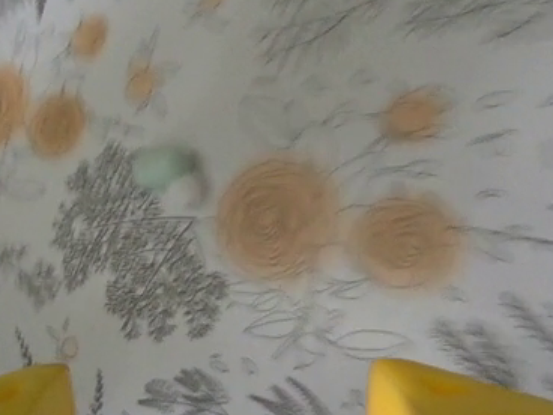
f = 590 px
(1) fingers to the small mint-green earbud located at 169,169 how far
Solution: Around 0.121 meters
